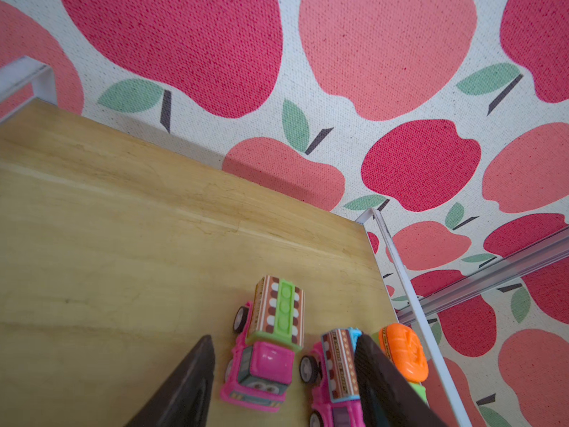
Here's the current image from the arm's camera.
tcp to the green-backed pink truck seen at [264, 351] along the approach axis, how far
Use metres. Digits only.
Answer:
0.006
